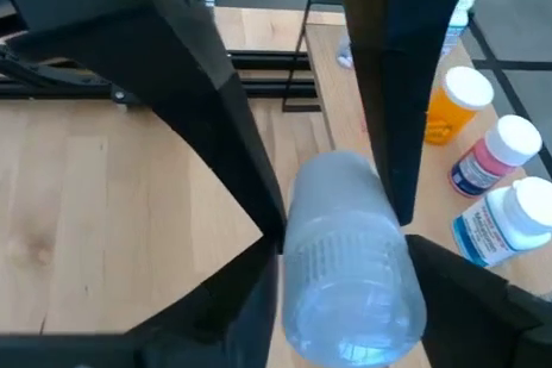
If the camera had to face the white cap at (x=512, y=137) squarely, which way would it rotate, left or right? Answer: Right
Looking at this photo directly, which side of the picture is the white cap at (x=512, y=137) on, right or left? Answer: Right
